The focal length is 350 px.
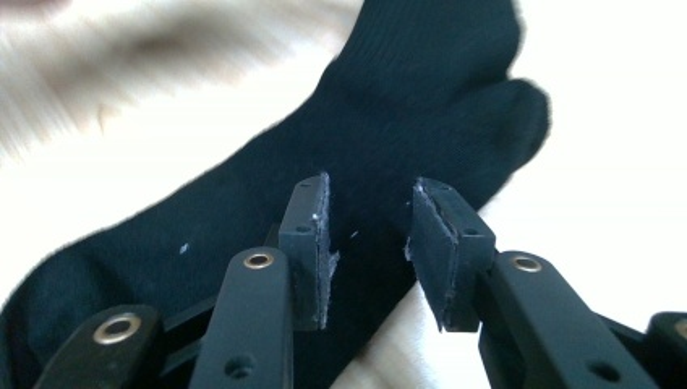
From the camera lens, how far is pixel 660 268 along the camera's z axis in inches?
4.48

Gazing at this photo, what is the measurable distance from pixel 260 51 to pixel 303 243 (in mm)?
136

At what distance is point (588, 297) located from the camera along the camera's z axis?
0.109m

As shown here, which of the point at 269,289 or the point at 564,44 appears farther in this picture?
the point at 564,44

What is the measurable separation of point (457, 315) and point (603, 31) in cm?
19.3

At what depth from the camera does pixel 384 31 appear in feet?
0.506

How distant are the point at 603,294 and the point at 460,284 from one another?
0.229ft

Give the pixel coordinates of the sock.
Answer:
(389, 106)

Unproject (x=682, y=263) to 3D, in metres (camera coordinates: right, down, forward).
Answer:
(0.111, 0.023, 0.115)

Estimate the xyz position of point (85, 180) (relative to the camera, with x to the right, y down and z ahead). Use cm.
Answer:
(-9.9, -0.5, 13.4)

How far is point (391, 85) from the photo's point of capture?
0.142m

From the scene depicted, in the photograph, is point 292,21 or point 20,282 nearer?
point 20,282

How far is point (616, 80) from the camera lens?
0.163m

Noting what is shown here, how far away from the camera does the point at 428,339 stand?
92 mm

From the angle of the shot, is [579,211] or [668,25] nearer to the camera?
[579,211]

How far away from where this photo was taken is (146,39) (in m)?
0.182

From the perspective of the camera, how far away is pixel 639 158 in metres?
0.138

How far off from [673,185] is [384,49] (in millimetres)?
122
